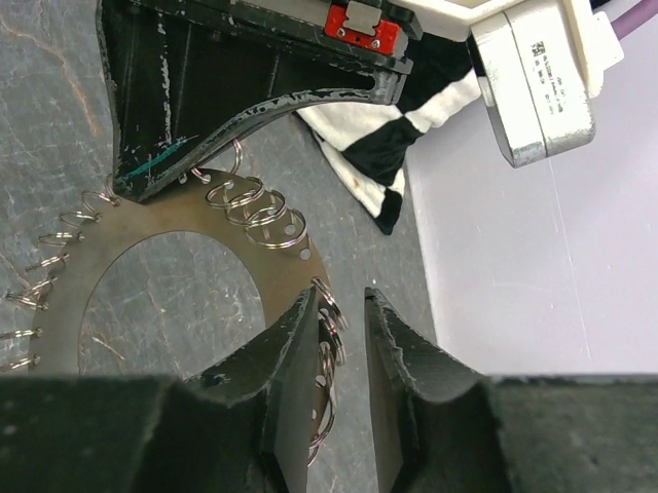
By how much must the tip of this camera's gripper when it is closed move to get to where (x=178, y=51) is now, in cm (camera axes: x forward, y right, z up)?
(0.2, -5.5, 8.3)

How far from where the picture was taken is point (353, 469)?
1.895 ft

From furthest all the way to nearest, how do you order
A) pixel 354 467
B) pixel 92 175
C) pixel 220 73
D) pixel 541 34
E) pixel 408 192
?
pixel 408 192, pixel 354 467, pixel 92 175, pixel 220 73, pixel 541 34

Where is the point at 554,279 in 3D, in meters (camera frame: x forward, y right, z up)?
(0.675, 0.351, -0.052)

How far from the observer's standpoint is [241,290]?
50.7cm

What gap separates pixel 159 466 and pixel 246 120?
0.134 meters

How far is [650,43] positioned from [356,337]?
1.872ft

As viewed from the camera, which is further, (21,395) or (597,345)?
(597,345)

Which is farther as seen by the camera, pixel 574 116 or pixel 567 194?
pixel 567 194

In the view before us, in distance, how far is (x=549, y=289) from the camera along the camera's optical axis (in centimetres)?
68.0

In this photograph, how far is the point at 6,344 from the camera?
346 millimetres

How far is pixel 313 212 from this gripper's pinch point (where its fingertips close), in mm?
470

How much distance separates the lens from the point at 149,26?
0.148m

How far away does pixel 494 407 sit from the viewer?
32 mm

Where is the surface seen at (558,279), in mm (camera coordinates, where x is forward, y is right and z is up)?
(670, 355, -52)

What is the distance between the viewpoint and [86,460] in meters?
0.031

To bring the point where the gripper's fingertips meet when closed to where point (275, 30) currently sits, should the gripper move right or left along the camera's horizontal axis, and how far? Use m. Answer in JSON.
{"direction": "left", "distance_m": 0.019}

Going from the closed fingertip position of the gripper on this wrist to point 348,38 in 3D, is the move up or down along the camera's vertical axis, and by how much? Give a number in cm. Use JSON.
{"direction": "up", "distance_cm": 7.4}

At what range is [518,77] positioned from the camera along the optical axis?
0.116 metres

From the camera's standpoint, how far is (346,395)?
1.956 feet

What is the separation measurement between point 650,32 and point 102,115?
0.693m

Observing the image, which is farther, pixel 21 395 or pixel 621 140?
pixel 621 140

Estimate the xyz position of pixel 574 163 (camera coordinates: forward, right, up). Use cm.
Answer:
(65.2, 36.9, 12.5)

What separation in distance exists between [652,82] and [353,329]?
0.531m

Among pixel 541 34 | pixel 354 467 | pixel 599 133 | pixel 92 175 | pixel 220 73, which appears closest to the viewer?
pixel 541 34

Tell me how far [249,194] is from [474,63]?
9.0 centimetres

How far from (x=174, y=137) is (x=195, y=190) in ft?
0.071
